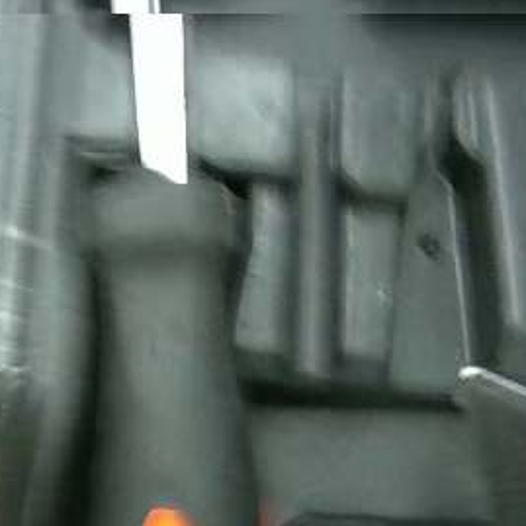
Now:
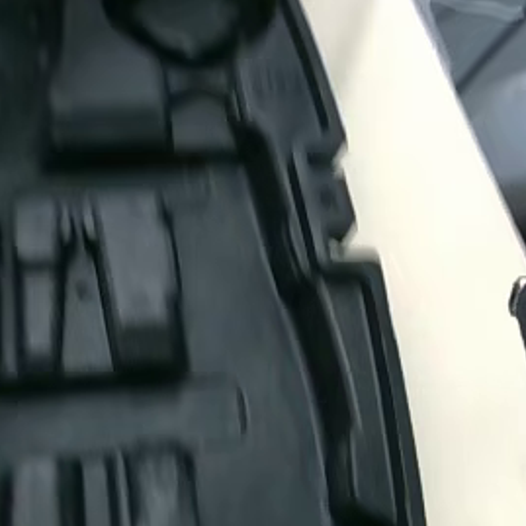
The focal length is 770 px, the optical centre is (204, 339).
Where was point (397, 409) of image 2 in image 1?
out of view
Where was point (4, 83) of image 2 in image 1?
out of view
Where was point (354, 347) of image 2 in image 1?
out of view
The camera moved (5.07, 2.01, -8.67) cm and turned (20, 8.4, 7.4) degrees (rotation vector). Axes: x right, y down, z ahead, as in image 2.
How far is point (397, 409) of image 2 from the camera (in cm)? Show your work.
Same point in image 1: out of view, so can't triangulate
Depth ≈ 19.1 cm
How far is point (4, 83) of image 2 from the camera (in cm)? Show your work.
Same point in image 1: out of view, so can't triangulate
Depth ≈ 24.4 cm
